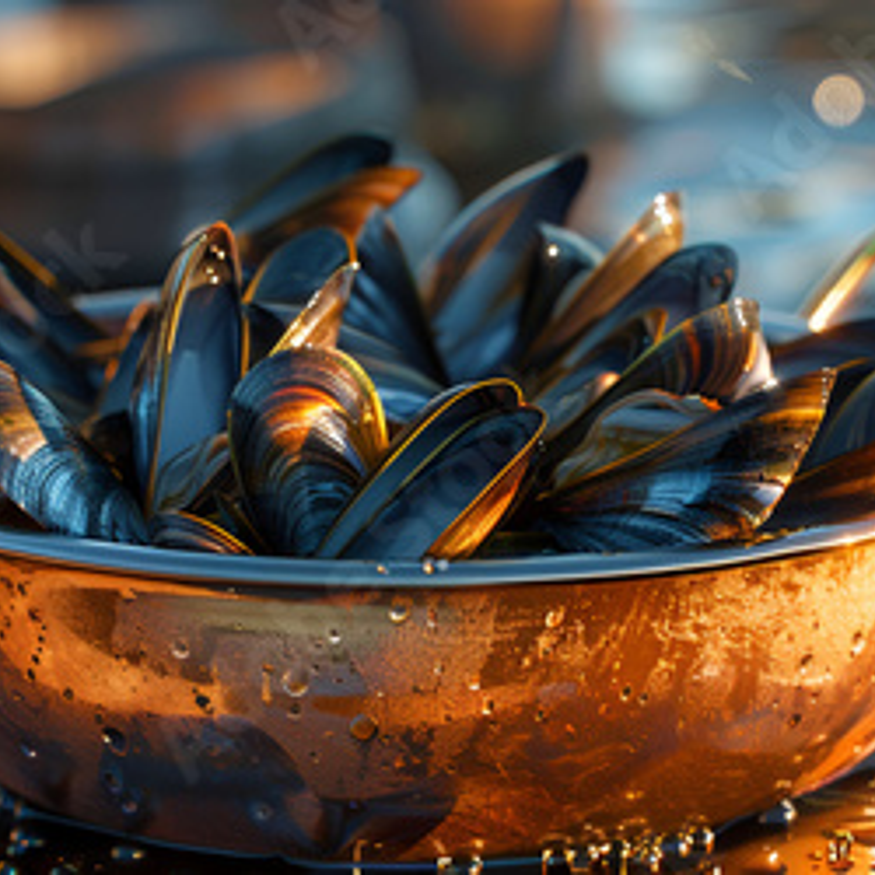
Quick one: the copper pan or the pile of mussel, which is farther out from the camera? the pile of mussel
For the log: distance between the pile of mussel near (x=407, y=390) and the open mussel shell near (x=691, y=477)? about 9.1 cm
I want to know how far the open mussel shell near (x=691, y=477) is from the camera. about 47.6 cm
